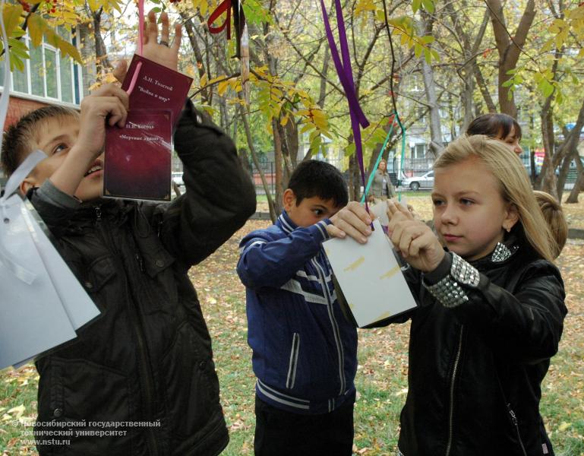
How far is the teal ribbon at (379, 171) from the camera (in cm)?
138.6
